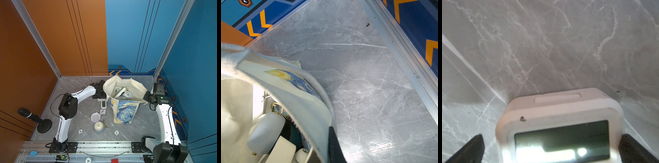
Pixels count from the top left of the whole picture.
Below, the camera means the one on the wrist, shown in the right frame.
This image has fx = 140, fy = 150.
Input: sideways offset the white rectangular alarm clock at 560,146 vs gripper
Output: right 5mm
